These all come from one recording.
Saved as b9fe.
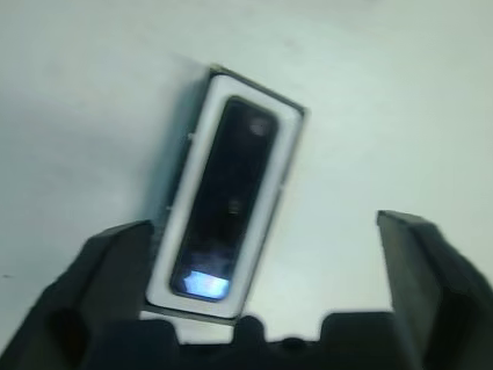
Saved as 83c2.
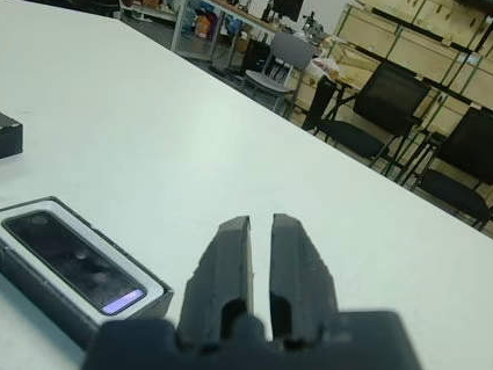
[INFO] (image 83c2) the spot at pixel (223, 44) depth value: 4961mm
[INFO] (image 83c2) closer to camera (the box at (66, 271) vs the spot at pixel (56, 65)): The box at (66, 271)
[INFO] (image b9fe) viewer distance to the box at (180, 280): 144mm
